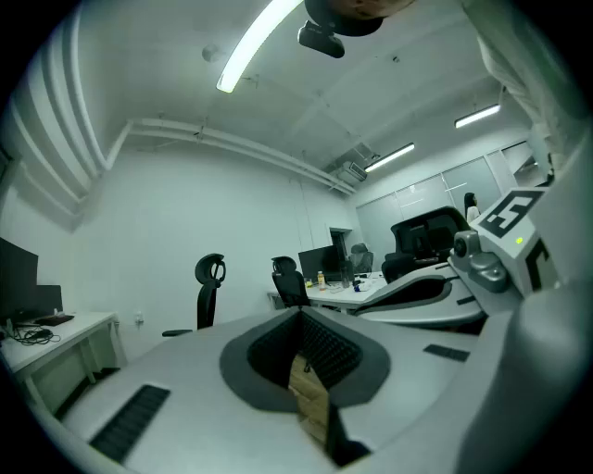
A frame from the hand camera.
**Question:** How far apart, point to point, are the point at (x=359, y=197) and the office chair at (x=208, y=292), in m? No need to be exact.
**Answer:** 3.9

**Question:** Of the two, the point at (x=377, y=172) and the point at (x=306, y=168), which is closest to the camera?
**Answer:** point at (x=306, y=168)

**Question:** From this vantage point, how far off is the office chair at (x=208, y=292), in m? No need to be exact.
**Answer:** 0.5

**Question:** What distance separates the point at (x=332, y=222) from the camera, in m? No need to be exact.
**Answer:** 3.2

**Question:** Guess how far the point at (x=359, y=197) is from the lens. I need it in m. No need to be exact.
**Answer:** 3.5

**Question:** Please give distance of the point at (x=332, y=222) from the point at (x=377, y=172). I need it in m. No need to be exact.
**Answer:** 1.8

**Question:** Can you tell how far the point at (x=258, y=252) is from the camera, in m? No need to be exact.
**Answer:** 1.9

**Question:** Looking at this photo, what's the depth of the point at (x=393, y=218), in m? No need to be exact.
**Answer:** 2.9

